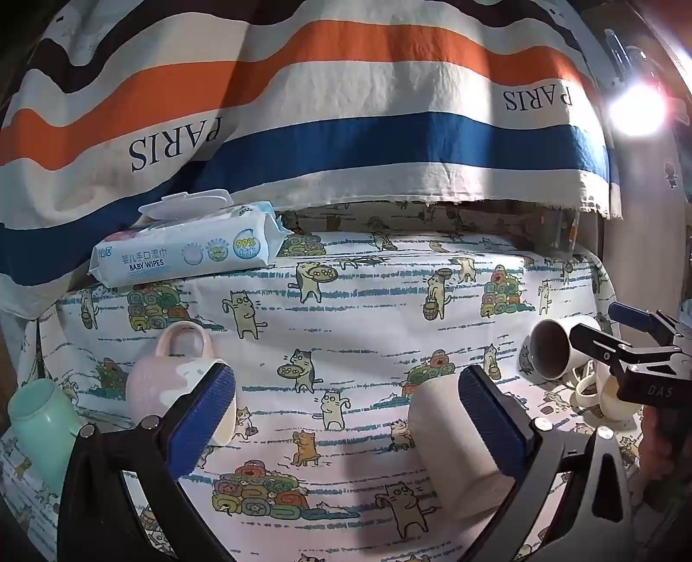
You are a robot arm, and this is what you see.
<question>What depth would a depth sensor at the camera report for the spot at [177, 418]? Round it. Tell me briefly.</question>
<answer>7 cm.</answer>
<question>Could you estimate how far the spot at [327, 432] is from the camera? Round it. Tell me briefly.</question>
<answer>Close to 23 cm.</answer>
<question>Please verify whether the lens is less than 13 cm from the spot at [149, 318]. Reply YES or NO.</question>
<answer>NO.</answer>
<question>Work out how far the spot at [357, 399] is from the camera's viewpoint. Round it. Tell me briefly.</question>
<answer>28 cm.</answer>
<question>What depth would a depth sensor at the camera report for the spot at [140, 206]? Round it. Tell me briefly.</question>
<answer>Roughly 23 cm from the viewpoint.</answer>
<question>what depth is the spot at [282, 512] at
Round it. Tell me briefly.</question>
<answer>About 14 cm from the camera.</answer>
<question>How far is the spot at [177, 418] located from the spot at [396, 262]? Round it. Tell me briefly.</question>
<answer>approx 24 cm</answer>
